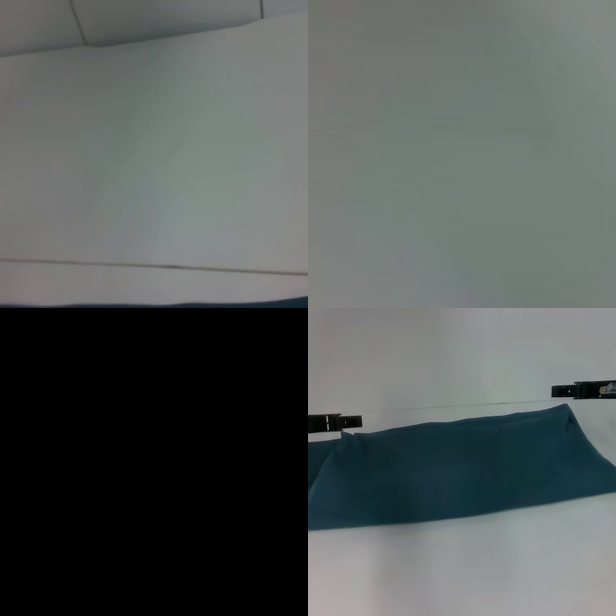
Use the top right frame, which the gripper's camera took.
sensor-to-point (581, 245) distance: 43.0 centimeters.
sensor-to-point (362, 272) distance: 36.5 centimeters.
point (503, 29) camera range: 68.5 centimeters.
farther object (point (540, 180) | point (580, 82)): Point (580, 82).
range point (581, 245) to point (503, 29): 32.0 centimeters.
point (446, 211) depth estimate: 42.6 centimeters.
